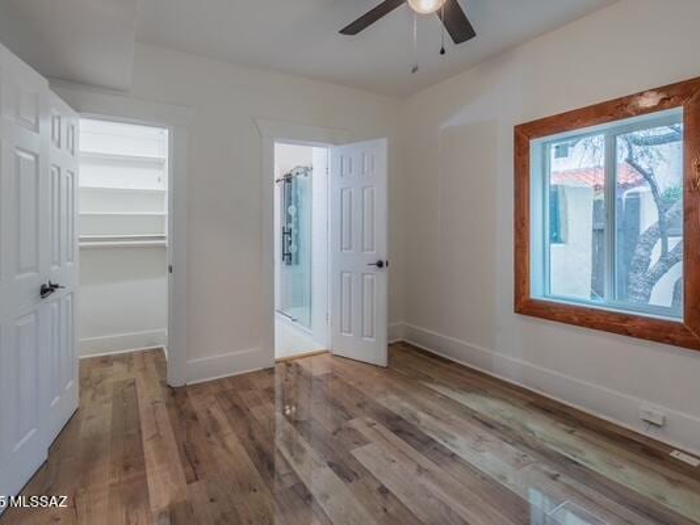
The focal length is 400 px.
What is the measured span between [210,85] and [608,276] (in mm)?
3388

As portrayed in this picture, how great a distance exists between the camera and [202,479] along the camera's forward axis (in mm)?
2039

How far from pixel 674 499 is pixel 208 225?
3.43 m

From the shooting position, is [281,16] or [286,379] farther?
[286,379]

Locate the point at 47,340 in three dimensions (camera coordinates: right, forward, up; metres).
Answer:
(-1.67, 2.32, -0.43)

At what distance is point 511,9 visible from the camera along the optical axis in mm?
2535

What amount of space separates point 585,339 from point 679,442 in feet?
2.46

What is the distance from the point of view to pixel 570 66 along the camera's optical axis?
269cm

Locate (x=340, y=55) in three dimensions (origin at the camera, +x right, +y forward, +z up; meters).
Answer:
(-0.07, 3.30, 1.71)

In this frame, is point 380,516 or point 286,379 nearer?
point 380,516

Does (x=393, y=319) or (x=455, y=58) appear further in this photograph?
(x=393, y=319)

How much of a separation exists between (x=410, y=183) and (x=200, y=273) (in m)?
2.33

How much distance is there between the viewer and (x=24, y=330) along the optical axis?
2052mm

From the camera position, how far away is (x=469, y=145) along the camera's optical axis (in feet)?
11.6

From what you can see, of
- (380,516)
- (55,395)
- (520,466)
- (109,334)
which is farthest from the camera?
(109,334)

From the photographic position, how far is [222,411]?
2798 millimetres

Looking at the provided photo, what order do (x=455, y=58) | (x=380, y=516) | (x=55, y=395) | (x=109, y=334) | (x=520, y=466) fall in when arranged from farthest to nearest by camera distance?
(x=109, y=334) > (x=455, y=58) > (x=55, y=395) > (x=520, y=466) > (x=380, y=516)

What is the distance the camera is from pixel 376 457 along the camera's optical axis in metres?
2.18

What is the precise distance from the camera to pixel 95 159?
4.15 meters

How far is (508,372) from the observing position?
125 inches

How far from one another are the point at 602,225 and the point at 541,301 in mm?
681

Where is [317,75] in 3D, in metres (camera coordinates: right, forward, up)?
(-0.29, 3.70, 1.73)

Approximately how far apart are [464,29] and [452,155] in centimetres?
164
